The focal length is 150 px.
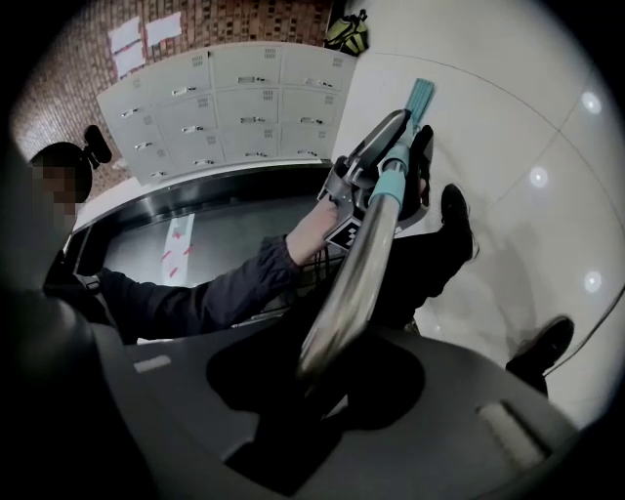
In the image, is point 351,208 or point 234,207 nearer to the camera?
point 351,208

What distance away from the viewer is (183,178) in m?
0.87

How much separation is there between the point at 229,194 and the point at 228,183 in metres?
0.11

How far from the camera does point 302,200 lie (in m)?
1.20

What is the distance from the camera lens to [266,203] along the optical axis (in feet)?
3.68

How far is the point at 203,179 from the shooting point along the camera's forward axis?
0.89 m

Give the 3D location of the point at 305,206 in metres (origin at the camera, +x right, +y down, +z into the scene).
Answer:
(-0.077, -0.335, 1.169)

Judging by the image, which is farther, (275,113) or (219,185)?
(219,185)

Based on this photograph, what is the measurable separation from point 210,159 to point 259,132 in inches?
16.66

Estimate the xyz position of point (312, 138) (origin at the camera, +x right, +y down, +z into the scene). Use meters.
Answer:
(-0.013, -0.847, 0.989)

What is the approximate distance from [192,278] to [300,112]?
1292 mm

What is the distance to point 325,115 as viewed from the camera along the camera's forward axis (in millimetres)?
853

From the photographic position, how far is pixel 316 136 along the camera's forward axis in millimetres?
984

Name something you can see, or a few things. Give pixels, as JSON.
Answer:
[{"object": "bare metal pole", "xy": [361, 255]}, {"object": "lockers", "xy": [244, 98]}]

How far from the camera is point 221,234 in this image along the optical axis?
3.042 feet

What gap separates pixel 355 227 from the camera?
165 mm

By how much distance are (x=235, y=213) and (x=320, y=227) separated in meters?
1.06

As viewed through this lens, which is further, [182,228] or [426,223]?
[182,228]
